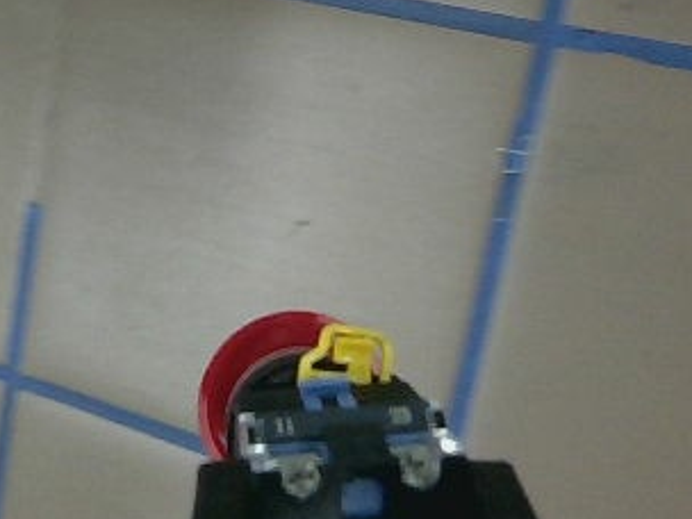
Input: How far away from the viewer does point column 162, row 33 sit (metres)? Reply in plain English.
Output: The range from the camera to point column 162, row 33 is 0.513 m.
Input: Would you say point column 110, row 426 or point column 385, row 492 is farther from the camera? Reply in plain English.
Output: Between point column 110, row 426 and point column 385, row 492, the object deeper in the scene is point column 110, row 426.
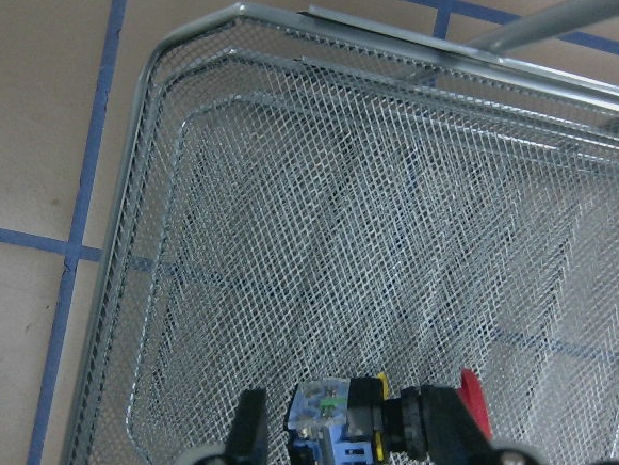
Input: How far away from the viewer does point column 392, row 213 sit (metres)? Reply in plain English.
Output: The range from the camera to point column 392, row 213 is 0.372 m.
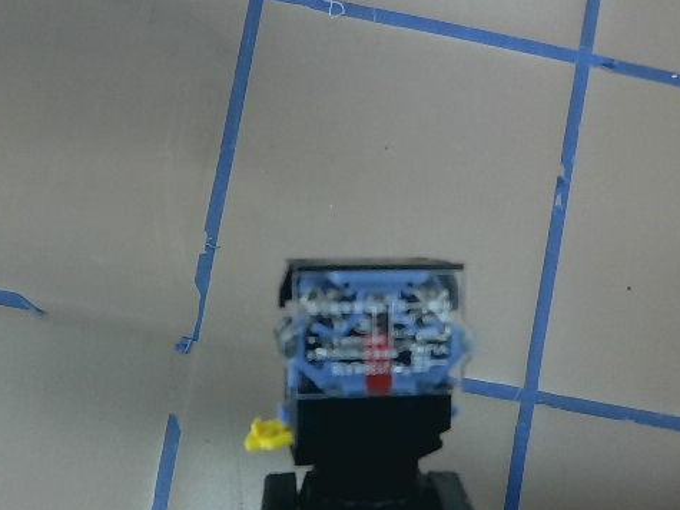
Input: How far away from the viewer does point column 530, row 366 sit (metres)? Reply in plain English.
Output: The range from the camera to point column 530, row 366 is 0.469 m.
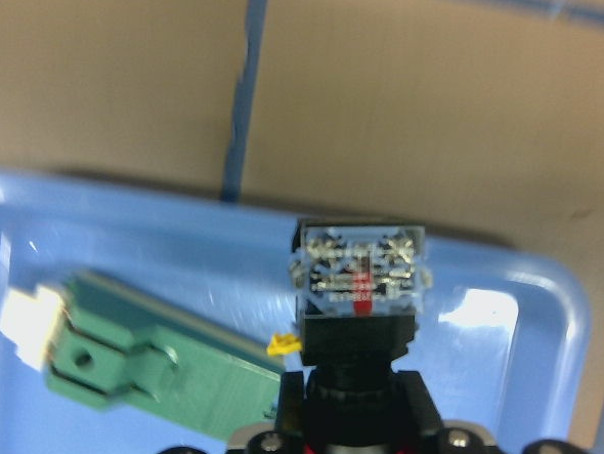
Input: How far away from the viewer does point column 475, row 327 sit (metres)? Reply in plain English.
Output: The range from the camera to point column 475, row 327 is 0.262 m.
